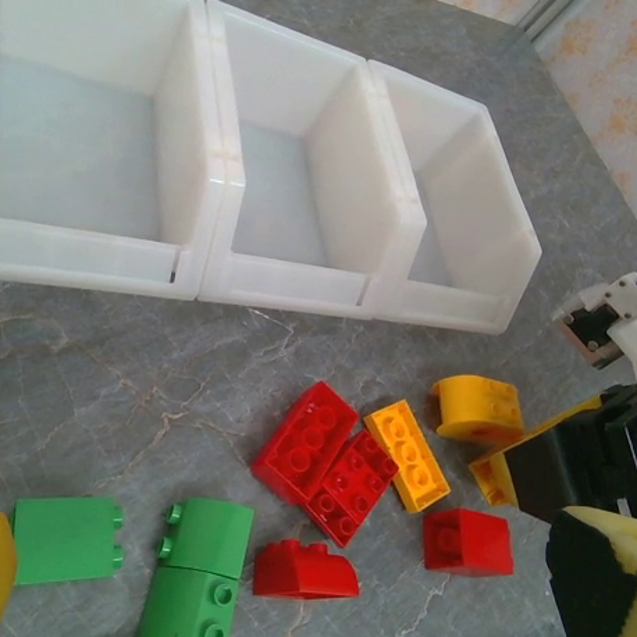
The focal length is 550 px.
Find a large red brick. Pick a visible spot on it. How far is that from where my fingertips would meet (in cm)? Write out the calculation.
Where the fingertips would meet: at (276, 537), depth ≈ 9.4 cm
Large red brick: at (326, 459), depth ≈ 29.9 cm
Forward = object depth - fingertip depth = 29.9 - 9.4 = 20.5 cm
Right of the fingertips ≈ 3.0 cm
Down from the fingertips ≈ 3.3 cm
Total distance = √(forward² + right² + down²) = √(20.5² + 3.0² + 3.3²) = 21.0 cm
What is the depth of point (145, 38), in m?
0.336
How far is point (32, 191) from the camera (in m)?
0.307
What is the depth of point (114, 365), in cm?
29.0
